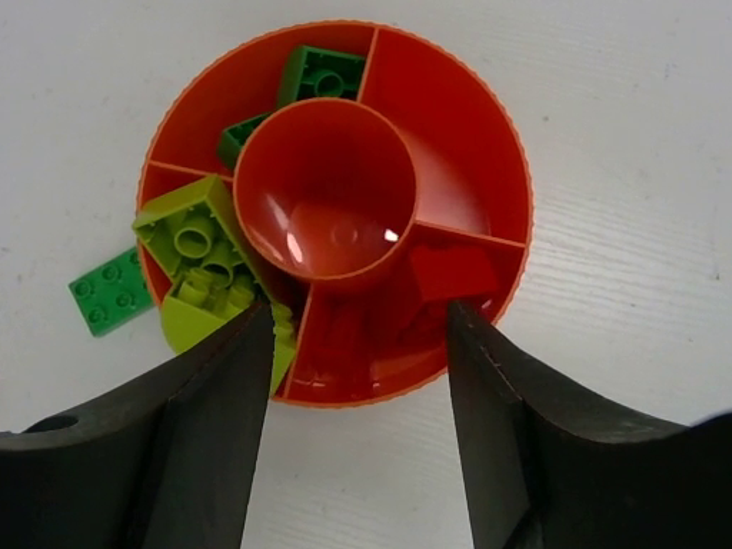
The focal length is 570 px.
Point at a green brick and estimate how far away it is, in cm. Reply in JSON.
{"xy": [110, 295], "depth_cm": 29.3}
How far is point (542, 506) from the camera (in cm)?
6.0
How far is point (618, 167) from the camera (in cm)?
30.8
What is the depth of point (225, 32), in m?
0.325
